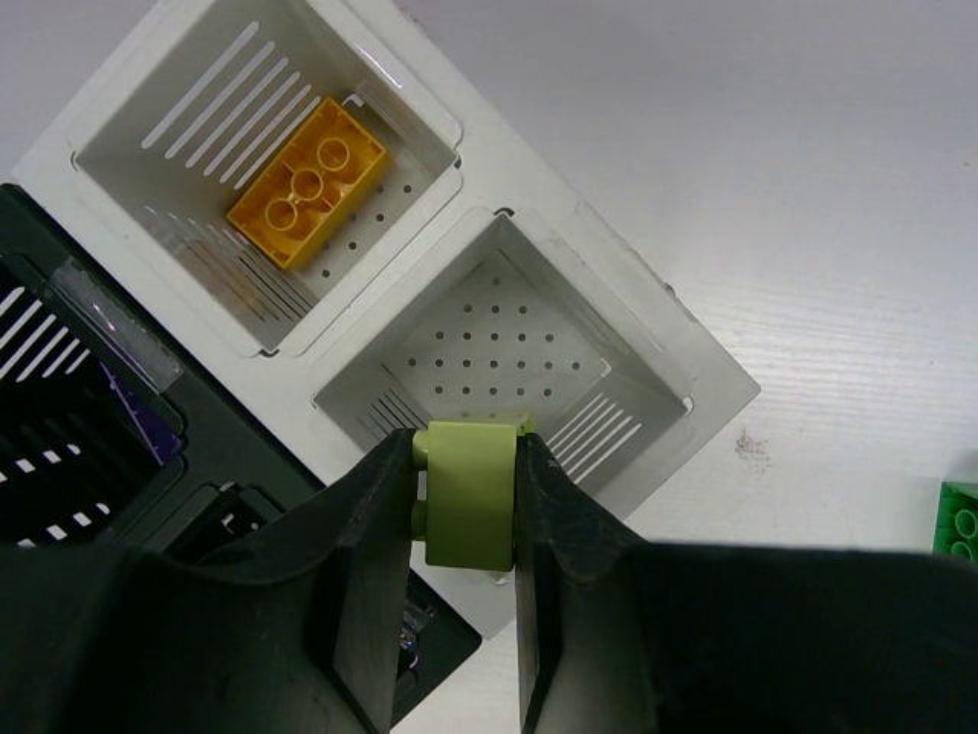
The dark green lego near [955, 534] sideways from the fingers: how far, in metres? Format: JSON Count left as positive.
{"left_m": -0.235}
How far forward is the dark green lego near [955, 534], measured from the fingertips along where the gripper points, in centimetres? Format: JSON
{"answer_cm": 4.2}
